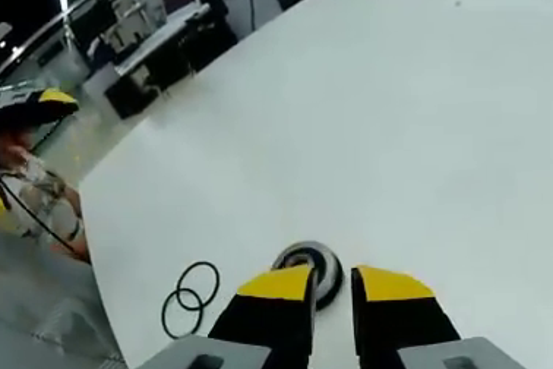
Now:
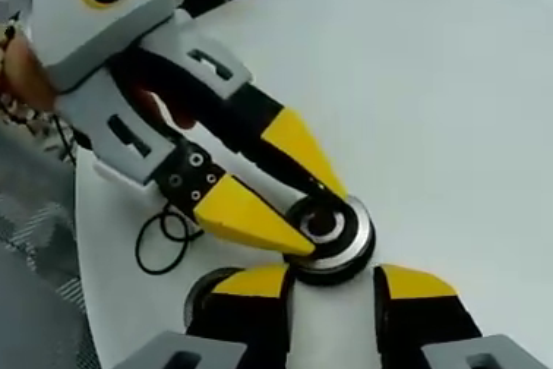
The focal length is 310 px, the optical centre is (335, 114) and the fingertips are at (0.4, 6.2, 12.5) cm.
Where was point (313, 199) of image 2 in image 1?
[290, 253]
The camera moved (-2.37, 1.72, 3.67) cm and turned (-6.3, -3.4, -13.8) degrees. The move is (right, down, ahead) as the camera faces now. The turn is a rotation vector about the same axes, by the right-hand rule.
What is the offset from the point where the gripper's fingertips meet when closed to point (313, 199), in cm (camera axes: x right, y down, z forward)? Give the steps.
In image 1: (290, 253)
Lens distortion: too large to triangulate
Estimated depth ≈ 13.7 cm
Right of the camera = (x - centre x) × depth / focal length = (313 - 335) × 13.7 / 310 = -1.0 cm
Down from the camera = (y - centre y) × depth / focal length = (199 - 114) × 13.7 / 310 = 3.8 cm
From the fingertips = (right, down, depth) - fingertips = (-1.0, 3.8, 13.7) - (0.4, 6.2, 12.5) = (-1.4, -2.4, 1.2) cm
Would the fingertips close on that exact spot? no
